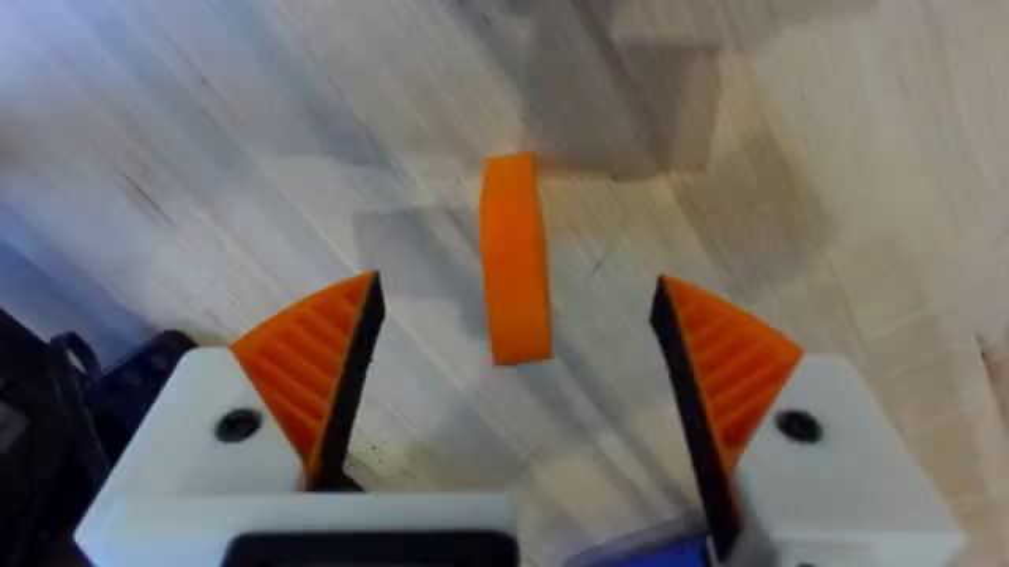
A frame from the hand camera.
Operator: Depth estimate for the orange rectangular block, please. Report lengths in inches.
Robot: 7.4
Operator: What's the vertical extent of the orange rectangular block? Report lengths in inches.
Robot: 3.4
